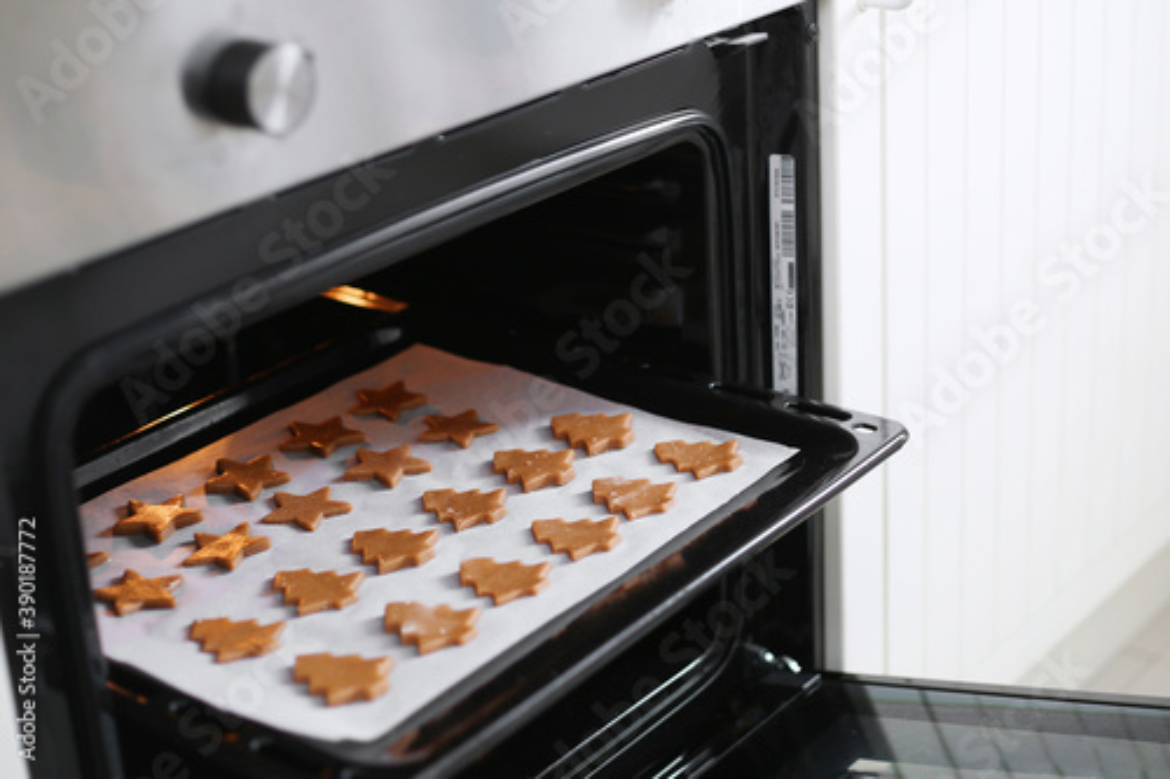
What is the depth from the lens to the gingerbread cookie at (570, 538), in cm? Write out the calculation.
Edge pixels: (534, 540), (620, 537)
Actual size across the line of sight: about 6.2 cm
Size in pixels = sqrt((620 - 534)^2 + (540 - 537)^2) = 86 px
Focal length: about 2520 px
Distance from the camera = focal length * actual size / size in pixels = 2520 * 6.2 / 86 = 181.7 cm
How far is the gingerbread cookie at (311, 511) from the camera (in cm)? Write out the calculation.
Edge pixels: (262, 518), (351, 509)
Actual size across the line of sight: about 6.7 cm
Size in pixels = sqrt((351 - 262)^2 + (518 - 509)^2) = 89 px
Distance from the camera = focal length * actual size / size in pixels = 2520 * 6.7 / 89 = 189.7 cm
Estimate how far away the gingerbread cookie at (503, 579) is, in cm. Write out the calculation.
Edge pixels: (459, 578), (546, 583)
Actual size across the line of sight: about 6.1 cm
Size in pixels = sqrt((546 - 459)^2 + (583 - 578)^2) = 87 px
Distance from the camera = focal length * actual size / size in pixels = 2520 * 6.1 / 87 = 176.7 cm
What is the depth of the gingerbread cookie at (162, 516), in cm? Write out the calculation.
Edge pixels: (111, 527), (202, 517)
Actual size across the line of sight: about 6.8 cm
Size in pixels = sqrt((202 - 111)^2 + (527 - 517)^2) = 92 px
Distance from the camera = focal length * actual size / size in pixels = 2520 * 6.8 / 92 = 186.3 cm
